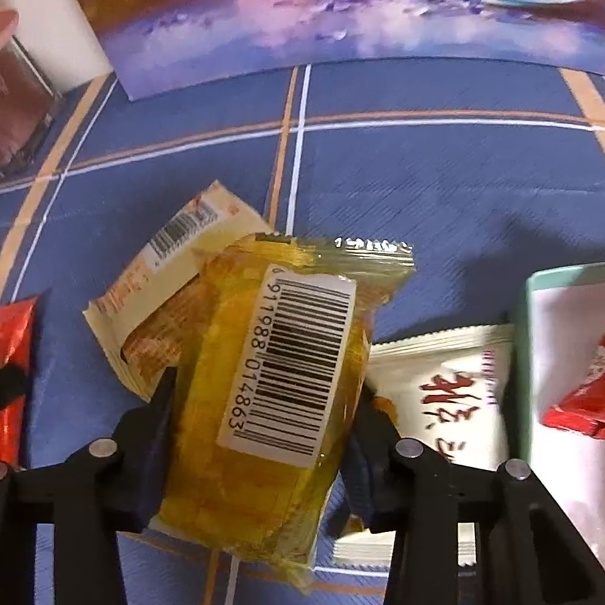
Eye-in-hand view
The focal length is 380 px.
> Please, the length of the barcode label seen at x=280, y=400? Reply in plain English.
It's about 1.8 in long.
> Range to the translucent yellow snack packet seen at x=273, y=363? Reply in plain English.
Around 3.4 in.
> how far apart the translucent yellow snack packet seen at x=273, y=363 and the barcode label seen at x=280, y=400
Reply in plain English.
~0.3 in
